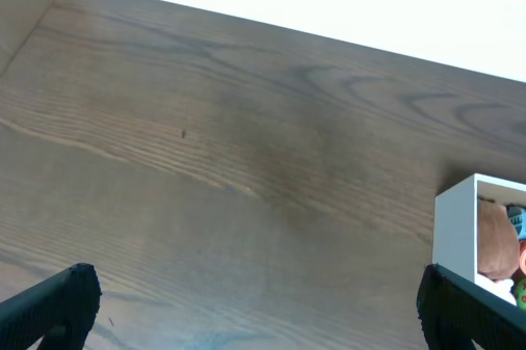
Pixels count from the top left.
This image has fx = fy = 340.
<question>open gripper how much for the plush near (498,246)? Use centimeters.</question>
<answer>5.2 cm</answer>
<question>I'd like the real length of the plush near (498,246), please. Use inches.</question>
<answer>3.7 in</answer>
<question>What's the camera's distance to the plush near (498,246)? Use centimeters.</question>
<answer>41.5 cm</answer>
